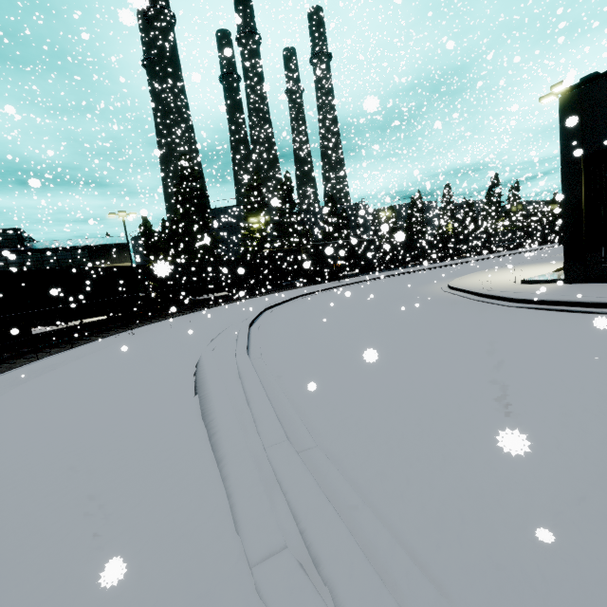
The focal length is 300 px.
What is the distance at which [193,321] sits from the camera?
17.9 meters

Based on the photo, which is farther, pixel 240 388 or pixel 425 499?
pixel 240 388

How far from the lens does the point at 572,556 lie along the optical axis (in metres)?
2.38

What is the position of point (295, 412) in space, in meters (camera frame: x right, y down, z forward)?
(-0.14, 1.87, 5.22)

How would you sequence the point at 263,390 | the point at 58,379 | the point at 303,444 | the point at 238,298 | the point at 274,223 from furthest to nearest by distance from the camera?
the point at 274,223, the point at 238,298, the point at 58,379, the point at 263,390, the point at 303,444

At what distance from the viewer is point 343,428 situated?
466 cm

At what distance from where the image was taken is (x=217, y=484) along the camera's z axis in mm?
3359

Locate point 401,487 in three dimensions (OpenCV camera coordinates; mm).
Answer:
(1073, 2017, 3318)

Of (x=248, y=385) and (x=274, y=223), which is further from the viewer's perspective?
(x=274, y=223)

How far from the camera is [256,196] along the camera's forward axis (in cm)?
4219

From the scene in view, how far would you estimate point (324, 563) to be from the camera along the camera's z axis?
2291mm

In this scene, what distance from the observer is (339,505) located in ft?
10.2

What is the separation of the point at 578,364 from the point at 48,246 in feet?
140

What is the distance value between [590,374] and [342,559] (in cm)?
569

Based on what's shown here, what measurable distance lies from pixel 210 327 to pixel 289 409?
10108 millimetres

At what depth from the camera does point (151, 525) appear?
2902mm

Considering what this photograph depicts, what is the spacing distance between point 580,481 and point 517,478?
56 centimetres

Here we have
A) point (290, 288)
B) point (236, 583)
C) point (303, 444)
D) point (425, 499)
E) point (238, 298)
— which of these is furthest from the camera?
point (290, 288)

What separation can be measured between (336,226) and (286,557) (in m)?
55.3

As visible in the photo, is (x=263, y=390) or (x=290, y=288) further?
(x=290, y=288)

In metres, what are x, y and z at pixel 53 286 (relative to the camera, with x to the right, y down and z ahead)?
(-16.03, -1.06, 19.47)

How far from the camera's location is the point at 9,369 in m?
11.9

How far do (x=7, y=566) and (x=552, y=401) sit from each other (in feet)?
22.2
